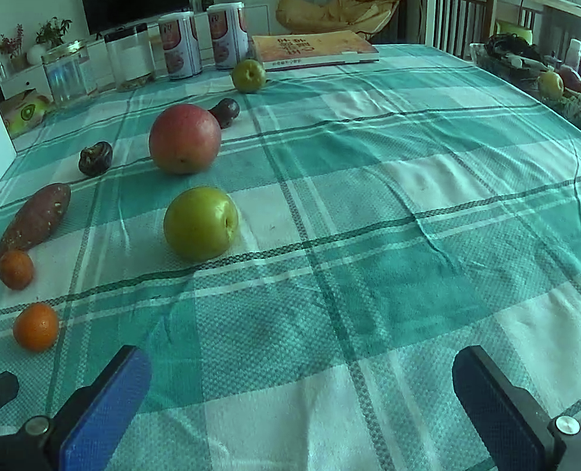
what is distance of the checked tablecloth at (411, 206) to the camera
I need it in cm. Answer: Depth: 26.5 centimeters.
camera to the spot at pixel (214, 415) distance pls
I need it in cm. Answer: Looks like 15.8 centimeters.
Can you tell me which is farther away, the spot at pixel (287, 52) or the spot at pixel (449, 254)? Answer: Farther: the spot at pixel (287, 52)
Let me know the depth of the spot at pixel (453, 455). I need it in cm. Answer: Roughly 13.1 centimeters from the viewpoint.
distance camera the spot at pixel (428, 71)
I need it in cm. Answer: The spot at pixel (428, 71) sits about 52.2 centimeters away.
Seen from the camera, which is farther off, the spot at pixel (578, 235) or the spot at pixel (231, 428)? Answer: My answer is the spot at pixel (578, 235).
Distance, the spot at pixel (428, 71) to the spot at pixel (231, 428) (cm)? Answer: Around 58.2 centimeters, point to point.
